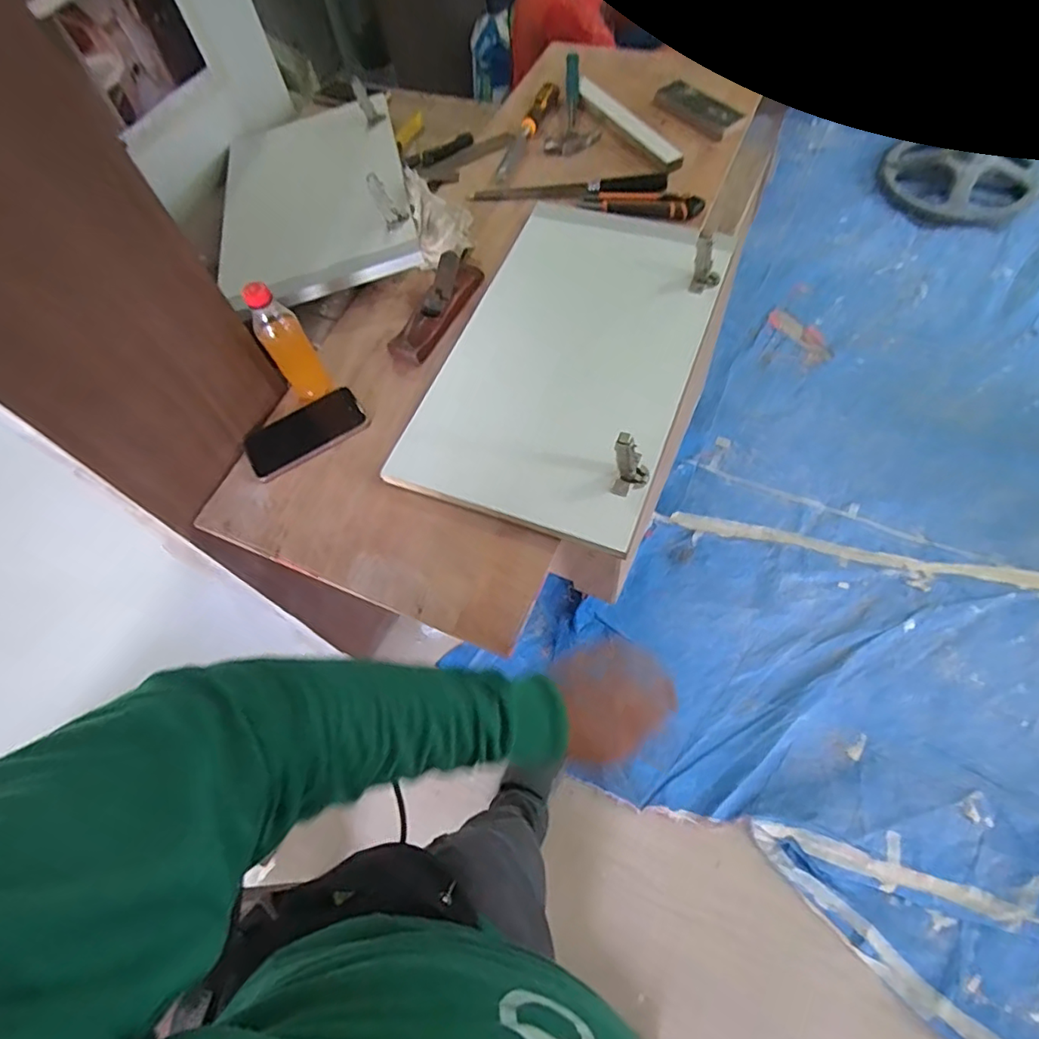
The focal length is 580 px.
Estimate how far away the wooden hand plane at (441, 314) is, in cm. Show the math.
Opposite edges: (465, 258), (399, 361)
True size across the view ≈ 18.0 cm
Size in pixels = √((465 - 399)² + (361 - 258)²) = 122 px
Depth = focal length × true size / size in pixels = 580 × 18.0 / 122 = 85.6 cm
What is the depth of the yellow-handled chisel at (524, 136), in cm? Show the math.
Opposite edges: (554, 82), (498, 183)
True size across the view ≈ 20.7 cm
Size in pixels = √((554 - 498)² + (183 - 82)²) = 115 px
Depth = focal length × true size / size in pixels = 580 × 20.7 / 115 = 104.4 cm
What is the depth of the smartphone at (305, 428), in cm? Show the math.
Opposite edges: (248, 460), (359, 404)
True size across the view ≈ 17.2 cm
Size in pixels = √((359 - 248)² + (460 - 404)²) = 124 px
Depth = focal length × true size / size in pixels = 580 × 17.2 / 124 = 80.5 cm
